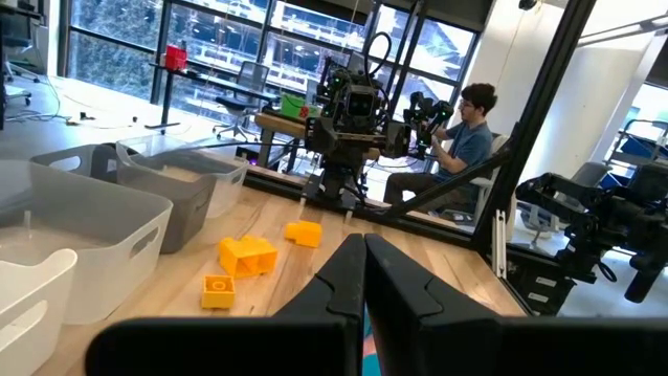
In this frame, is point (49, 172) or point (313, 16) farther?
point (313, 16)

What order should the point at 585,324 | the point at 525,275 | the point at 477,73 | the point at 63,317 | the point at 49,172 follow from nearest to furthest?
the point at 585,324
the point at 63,317
the point at 49,172
the point at 525,275
the point at 477,73

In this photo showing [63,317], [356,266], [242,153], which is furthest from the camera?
[242,153]

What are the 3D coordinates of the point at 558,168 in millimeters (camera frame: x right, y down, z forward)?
(2291, -201, 3417)

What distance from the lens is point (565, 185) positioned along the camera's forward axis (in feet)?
2.710

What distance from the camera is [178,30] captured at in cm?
409.4

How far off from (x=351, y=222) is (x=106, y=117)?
14.087ft

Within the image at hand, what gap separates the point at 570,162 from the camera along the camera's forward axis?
3.354 metres

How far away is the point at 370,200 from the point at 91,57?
197.47 inches

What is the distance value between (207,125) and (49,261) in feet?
13.767

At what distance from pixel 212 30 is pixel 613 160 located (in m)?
4.677

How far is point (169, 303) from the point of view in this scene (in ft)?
1.161

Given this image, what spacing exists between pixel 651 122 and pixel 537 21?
1.561m

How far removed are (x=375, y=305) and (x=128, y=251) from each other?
30.8cm

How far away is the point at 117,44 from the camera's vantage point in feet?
13.935

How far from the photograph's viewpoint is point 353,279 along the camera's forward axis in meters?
0.073

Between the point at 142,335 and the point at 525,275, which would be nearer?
the point at 142,335

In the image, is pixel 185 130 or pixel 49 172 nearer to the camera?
pixel 49 172

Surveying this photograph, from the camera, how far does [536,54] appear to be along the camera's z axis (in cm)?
365.8

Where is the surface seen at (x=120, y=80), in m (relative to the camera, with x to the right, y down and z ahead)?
(-2.738, -1.384, 4.347)

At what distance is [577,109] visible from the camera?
3.390 m

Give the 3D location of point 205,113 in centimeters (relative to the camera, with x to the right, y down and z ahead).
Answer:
(-158.9, -91.9, 420.9)

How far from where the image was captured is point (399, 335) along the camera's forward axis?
0.068 metres
